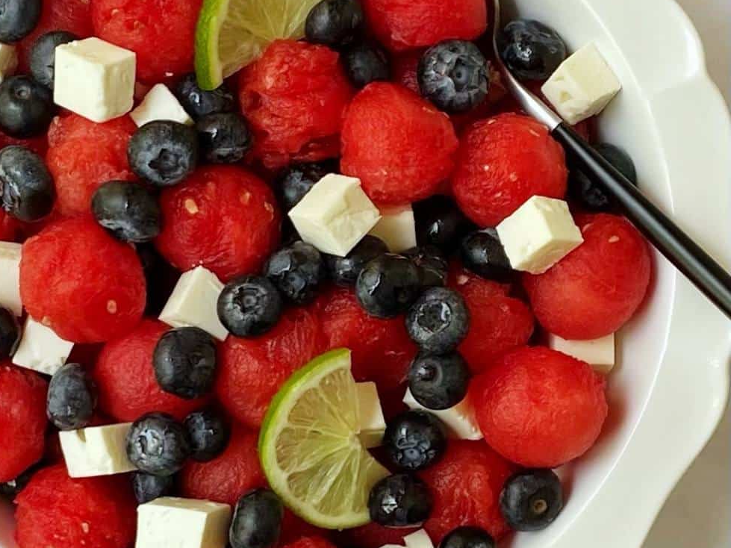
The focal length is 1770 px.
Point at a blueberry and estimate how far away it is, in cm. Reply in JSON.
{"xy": [185, 362], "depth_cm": 42.1}
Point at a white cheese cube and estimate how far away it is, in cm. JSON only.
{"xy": [181, 528], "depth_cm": 42.3}
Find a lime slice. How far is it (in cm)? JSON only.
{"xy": [318, 444], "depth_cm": 42.6}
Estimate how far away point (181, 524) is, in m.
0.42
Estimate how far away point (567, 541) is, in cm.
42.2
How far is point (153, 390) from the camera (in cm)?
43.4
